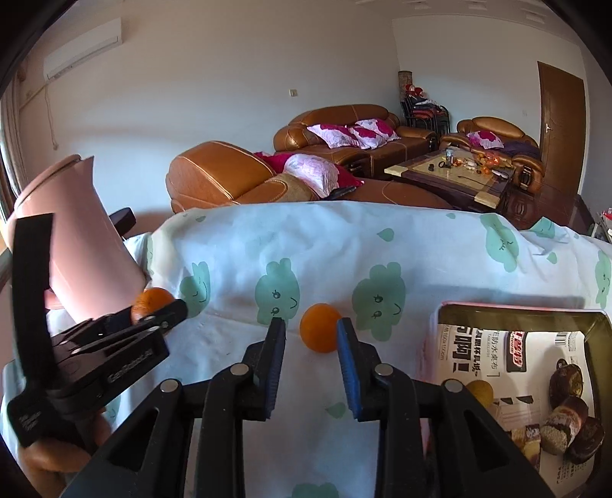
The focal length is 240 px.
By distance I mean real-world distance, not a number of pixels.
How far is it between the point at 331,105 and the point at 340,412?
3.254 m

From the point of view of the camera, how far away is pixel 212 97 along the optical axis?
1689 millimetres

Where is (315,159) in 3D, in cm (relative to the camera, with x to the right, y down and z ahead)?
(3.9, -57.5, 121.4)

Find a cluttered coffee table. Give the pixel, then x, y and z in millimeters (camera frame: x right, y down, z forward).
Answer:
(459, 172), at (1051, -633, 1303)

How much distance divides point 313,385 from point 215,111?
2.420 meters

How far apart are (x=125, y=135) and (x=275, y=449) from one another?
7.628 ft

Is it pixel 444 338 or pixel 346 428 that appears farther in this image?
pixel 444 338

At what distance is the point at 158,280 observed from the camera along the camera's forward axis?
264 millimetres

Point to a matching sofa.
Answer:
[344,123]

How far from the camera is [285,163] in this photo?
122.6 centimetres

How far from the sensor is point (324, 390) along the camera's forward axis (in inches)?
5.77

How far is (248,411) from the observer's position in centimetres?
6.4

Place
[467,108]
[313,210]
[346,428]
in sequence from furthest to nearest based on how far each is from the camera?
[467,108]
[313,210]
[346,428]

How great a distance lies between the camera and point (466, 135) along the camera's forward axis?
8.152 ft

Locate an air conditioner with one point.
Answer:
(82, 46)

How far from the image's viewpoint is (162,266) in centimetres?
25.7

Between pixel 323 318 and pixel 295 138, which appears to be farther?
pixel 295 138

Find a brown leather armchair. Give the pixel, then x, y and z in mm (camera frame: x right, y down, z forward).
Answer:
(218, 176), at (-409, -396, 963)

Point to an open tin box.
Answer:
(597, 345)

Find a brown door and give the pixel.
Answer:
[562,126]

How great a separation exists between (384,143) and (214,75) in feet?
6.437

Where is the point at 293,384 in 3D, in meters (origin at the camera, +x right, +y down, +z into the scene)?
(-0.011, 0.087, 0.155)

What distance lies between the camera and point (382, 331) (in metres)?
0.170
